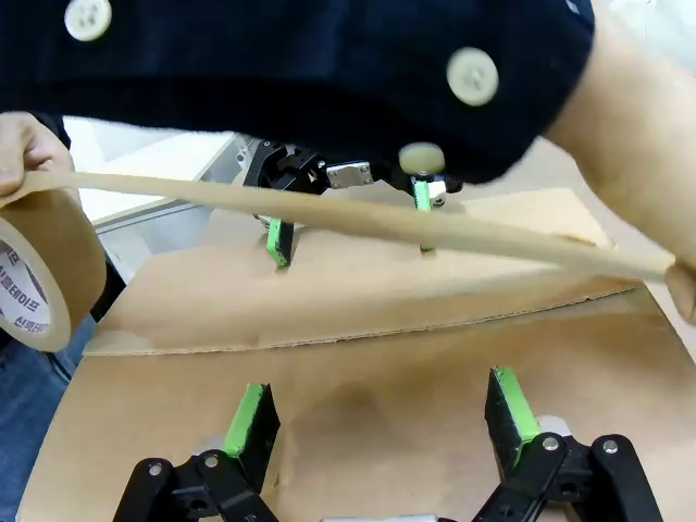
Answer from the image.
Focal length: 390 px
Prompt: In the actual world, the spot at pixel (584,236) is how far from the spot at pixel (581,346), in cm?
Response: The spot at pixel (584,236) and the spot at pixel (581,346) are 9.6 centimetres apart.

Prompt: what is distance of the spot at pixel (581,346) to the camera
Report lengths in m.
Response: The spot at pixel (581,346) is at a depth of 0.158 metres.

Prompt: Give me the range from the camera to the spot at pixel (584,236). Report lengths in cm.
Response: The spot at pixel (584,236) is at a depth of 22.3 centimetres.

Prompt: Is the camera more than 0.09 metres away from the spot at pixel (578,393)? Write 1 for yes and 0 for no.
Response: 1

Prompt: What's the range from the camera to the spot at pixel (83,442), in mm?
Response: The spot at pixel (83,442) is at a depth of 166 millimetres.

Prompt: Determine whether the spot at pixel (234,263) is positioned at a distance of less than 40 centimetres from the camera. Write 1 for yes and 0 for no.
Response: 1

